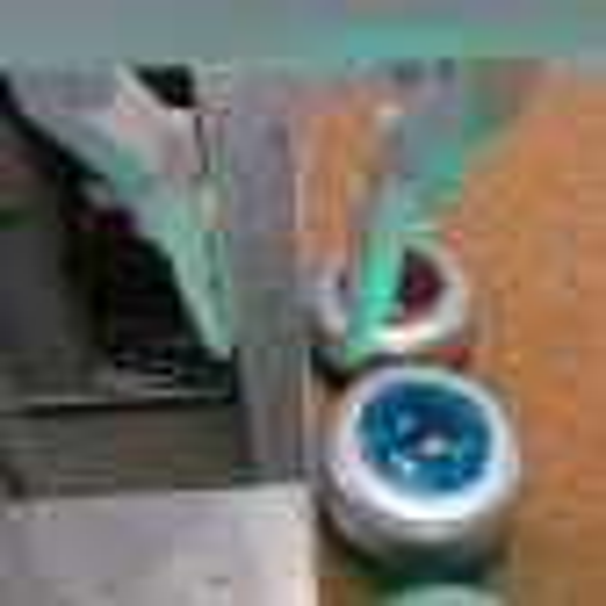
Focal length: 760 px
Between the spot at pixel (133, 422) and the blue light at (407, 450), the greater distance from the camera belongs to the spot at pixel (133, 422).
The estimated distance from the spot at pixel (82, 551) to the blue light at (407, 450) is 55.1 centimetres.
From the lens, the spot at pixel (587, 357) is about 31.8 centimetres away.
